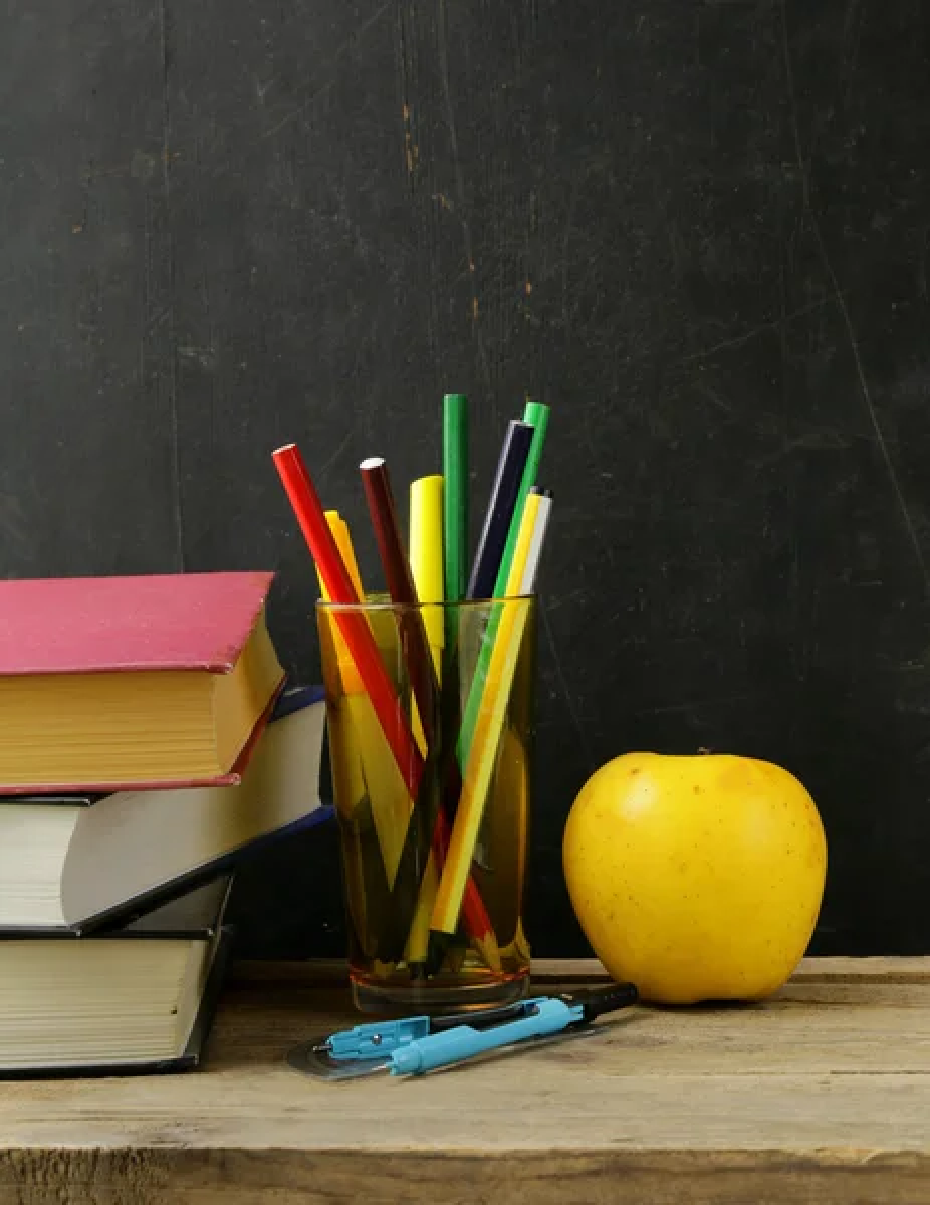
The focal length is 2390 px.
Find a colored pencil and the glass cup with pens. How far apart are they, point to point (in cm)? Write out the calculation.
Colored pencil: at (416, 665), depth: about 72.0 cm
Glass cup with pens: at (436, 726), depth: about 72.6 cm
Difference across the image: about 1.9 cm
Depth difference = 72.6 - 72.0 = 0.6 cm
Distance = sqrt(difference across the image^2 + depth difference^2) = sqrt(1.9^2 + 0.6^2) = 2.0 cm
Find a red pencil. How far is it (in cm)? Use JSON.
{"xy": [368, 661], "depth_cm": 71.7}
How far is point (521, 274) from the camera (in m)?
0.83
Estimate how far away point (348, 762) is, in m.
0.73
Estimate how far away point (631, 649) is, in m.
0.84
